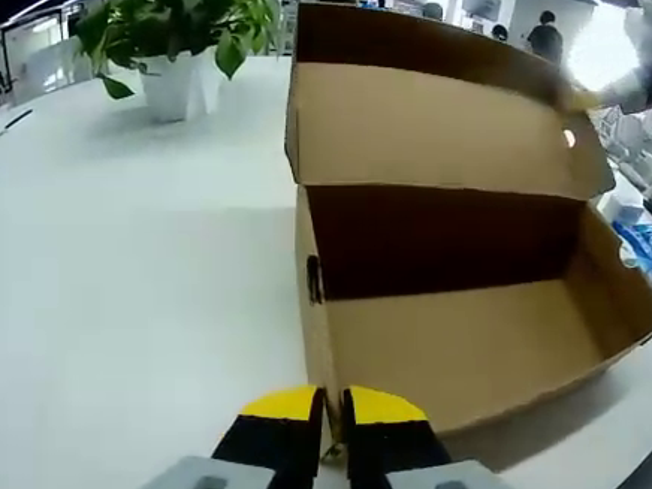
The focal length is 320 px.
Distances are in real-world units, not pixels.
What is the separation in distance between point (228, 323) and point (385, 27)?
28.0 cm

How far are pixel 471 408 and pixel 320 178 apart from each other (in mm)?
190

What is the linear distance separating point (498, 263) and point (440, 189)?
11.2cm

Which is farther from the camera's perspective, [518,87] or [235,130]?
[235,130]

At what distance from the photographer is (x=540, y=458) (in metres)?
0.15

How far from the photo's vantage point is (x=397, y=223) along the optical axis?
0.712ft

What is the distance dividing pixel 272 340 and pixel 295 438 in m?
0.15

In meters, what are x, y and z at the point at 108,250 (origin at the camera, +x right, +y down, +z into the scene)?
(-0.219, 0.006, 0.262)

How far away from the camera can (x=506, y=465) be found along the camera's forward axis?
14.6 centimetres

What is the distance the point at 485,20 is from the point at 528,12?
2268mm

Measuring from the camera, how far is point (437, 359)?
0.673 ft

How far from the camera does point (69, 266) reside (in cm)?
24.0

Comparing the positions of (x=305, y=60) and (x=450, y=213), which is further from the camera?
(x=305, y=60)

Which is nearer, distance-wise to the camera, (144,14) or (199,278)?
(199,278)

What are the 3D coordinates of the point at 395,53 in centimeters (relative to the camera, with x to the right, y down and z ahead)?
(6.3, -17.5, 24.5)

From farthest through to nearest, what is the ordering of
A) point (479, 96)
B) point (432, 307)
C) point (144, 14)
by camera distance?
point (144, 14), point (479, 96), point (432, 307)

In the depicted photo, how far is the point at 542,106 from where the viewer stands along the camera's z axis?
27.3cm

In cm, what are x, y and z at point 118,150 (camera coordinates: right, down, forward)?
(-32.9, -14.7, 40.5)

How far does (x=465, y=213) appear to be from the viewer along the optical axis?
0.22 m

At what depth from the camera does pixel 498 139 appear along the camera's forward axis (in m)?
0.25

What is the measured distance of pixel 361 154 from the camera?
0.23 m

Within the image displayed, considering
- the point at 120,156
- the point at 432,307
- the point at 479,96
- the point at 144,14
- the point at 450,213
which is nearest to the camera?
the point at 450,213

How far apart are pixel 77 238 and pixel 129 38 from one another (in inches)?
11.24
